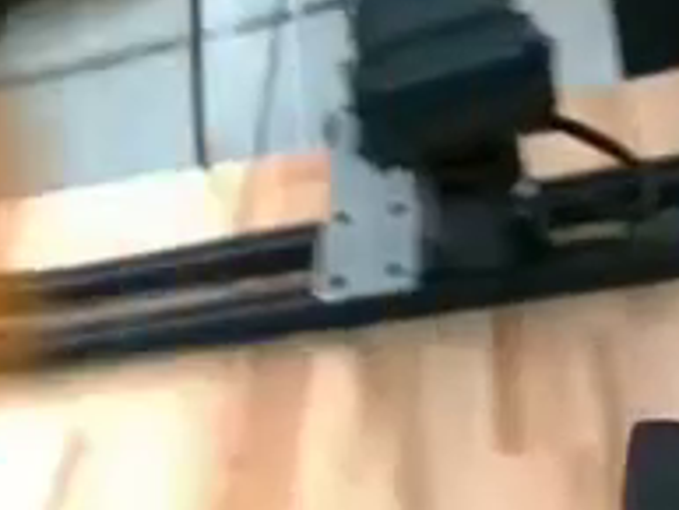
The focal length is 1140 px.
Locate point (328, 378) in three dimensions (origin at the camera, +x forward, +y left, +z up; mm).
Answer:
(574, 8, -61)

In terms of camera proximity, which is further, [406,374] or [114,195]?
[114,195]

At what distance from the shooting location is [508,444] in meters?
0.512

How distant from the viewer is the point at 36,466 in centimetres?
57.4

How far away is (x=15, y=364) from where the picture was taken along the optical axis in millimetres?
642

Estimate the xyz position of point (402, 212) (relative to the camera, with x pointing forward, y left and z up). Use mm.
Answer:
(623, -31, 22)

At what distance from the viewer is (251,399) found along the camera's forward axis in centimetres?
57.4

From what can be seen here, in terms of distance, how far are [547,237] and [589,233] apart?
2.0 centimetres

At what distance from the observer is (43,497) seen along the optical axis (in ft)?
1.816

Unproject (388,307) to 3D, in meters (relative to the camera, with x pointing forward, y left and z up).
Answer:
(0.589, -0.022, -0.027)

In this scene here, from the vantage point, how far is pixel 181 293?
64.4cm

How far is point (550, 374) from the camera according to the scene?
53.8cm

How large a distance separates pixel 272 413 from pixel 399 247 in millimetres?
110

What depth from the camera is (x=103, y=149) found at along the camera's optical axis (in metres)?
2.575

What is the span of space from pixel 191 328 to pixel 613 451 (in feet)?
0.742

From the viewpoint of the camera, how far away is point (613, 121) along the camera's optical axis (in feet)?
2.198

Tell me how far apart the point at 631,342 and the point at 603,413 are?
0.043 meters

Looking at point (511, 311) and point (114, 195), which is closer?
point (511, 311)

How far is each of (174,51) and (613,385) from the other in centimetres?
247.5

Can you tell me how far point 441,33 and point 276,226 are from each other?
0.606 ft
